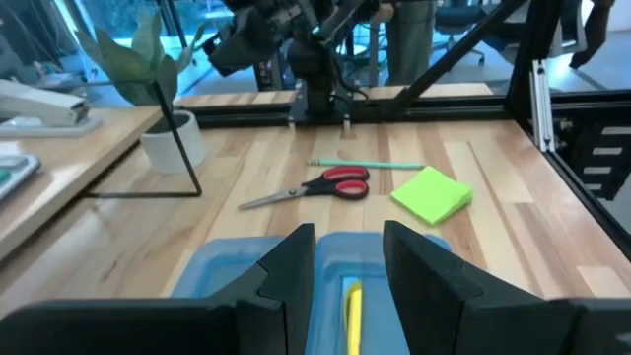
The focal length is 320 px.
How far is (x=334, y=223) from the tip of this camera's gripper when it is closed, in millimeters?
311

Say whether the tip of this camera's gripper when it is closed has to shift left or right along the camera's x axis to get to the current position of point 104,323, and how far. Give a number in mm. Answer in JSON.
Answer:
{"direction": "left", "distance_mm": 35}

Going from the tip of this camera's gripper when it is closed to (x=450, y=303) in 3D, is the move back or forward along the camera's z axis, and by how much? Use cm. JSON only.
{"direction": "back", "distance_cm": 4.7}

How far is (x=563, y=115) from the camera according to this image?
0.576 m

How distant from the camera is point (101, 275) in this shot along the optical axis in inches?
15.04

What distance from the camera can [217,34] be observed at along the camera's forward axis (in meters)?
0.433

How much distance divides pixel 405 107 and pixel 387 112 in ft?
0.128

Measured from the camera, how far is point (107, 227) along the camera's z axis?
45.3 cm

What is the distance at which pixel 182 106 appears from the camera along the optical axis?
2.422 ft

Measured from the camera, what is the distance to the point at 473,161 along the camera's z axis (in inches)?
19.76

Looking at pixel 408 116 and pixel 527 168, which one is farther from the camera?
pixel 408 116

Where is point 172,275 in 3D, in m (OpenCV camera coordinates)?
(-0.172, 0.111, 0.372)

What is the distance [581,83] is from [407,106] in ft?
8.366

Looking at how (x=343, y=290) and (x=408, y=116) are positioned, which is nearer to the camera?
(x=343, y=290)

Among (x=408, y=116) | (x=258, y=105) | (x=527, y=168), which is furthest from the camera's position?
(x=258, y=105)

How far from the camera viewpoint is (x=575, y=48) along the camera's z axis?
2106 mm

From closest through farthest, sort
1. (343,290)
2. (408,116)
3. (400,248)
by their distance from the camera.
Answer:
(400,248) → (343,290) → (408,116)

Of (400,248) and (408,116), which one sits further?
(408,116)

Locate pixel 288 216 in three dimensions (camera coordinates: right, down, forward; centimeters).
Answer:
(-4.1, 4.9, 43.7)

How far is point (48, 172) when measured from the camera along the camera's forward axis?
0.293 metres

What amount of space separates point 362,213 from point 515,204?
0.200m

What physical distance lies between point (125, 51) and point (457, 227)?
0.482m

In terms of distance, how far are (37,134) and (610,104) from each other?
2.842 feet

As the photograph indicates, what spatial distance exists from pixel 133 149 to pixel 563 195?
2.407ft

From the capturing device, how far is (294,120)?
629mm

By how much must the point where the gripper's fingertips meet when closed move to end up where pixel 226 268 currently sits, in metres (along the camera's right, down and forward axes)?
(-0.118, 0.084, 0.264)

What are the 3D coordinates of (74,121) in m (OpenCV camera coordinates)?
(-0.266, -0.064, 0.345)
